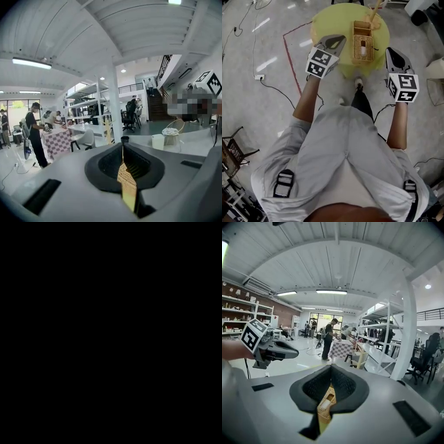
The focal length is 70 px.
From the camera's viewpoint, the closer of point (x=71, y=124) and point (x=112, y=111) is point (x=112, y=111).
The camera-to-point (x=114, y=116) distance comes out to 1.92 m.
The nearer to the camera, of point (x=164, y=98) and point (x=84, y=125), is point (x=84, y=125).
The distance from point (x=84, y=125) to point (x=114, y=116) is 1.49 m.
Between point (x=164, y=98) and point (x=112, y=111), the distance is 4.55 m.
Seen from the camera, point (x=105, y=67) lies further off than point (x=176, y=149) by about 1.18 m.
